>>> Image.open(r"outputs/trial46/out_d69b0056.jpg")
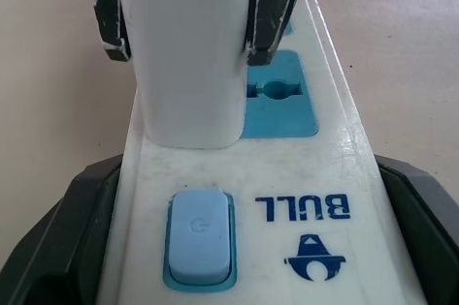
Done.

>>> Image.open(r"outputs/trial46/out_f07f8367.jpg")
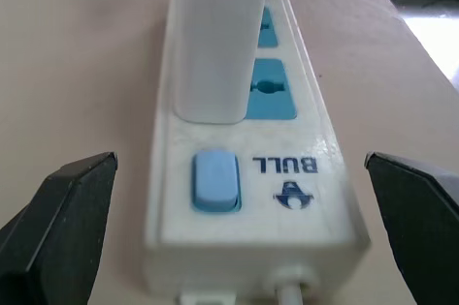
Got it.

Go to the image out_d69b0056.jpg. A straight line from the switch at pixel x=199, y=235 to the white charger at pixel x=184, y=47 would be 4 cm long.
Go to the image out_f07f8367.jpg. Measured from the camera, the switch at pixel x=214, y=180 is 10 cm away.
